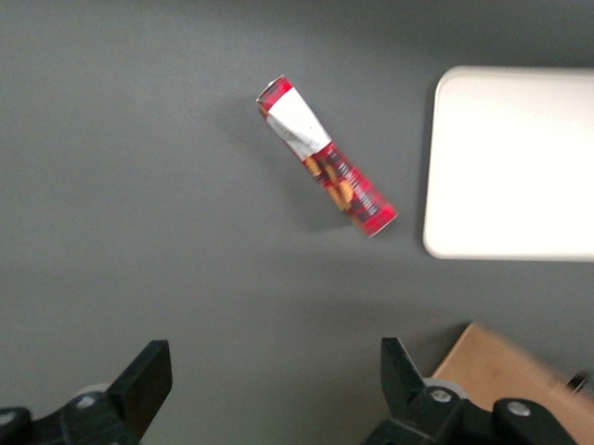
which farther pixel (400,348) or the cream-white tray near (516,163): the cream-white tray near (516,163)
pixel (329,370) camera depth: 22.7 in
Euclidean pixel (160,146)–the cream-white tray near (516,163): 20.3 in
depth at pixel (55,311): 21.4 in
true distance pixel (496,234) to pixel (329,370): 13.2 in
